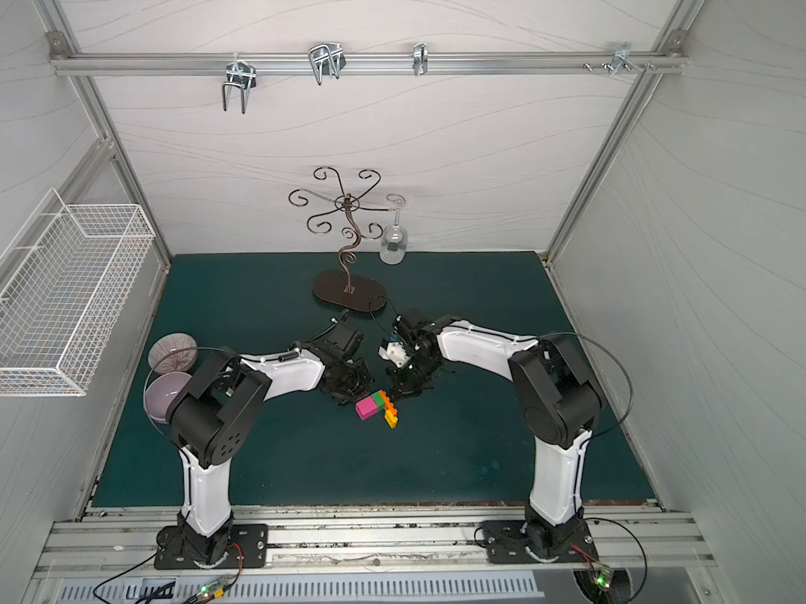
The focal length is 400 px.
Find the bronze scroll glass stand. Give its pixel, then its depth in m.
(340, 288), 1.129 m
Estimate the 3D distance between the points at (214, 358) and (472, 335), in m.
0.403
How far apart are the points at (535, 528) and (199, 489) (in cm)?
53.6
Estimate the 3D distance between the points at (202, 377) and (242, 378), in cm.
5.3
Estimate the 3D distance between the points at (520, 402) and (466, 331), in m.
0.154
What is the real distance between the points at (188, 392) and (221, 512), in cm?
24.0
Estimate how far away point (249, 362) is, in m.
0.563
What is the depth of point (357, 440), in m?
0.909
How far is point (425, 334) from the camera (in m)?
0.739
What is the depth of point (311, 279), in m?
1.166
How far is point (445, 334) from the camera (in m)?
0.700
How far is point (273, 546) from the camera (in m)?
0.761
